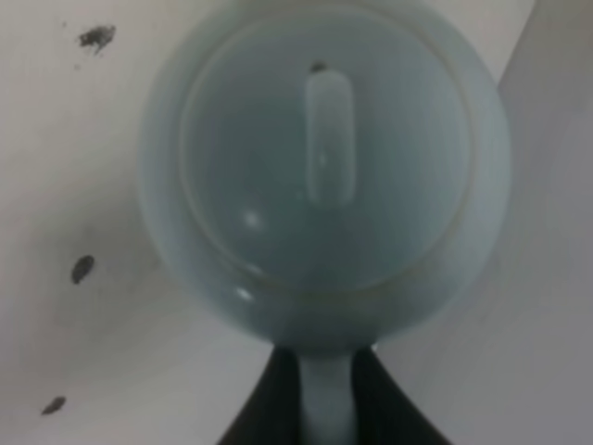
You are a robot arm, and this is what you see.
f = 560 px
Not the pixel distance, the real one: how far is the point at (31, 349) from the point at (150, 384)? Report lengths in cm. Just the number.
6.8
Of the point at (97, 283) and the point at (150, 384), is the latter farther from the camera? (Y/N)
Y.
Checking: how far is the point at (31, 349) from my camera right now? Report lengths in cm. Just the number.
21.9
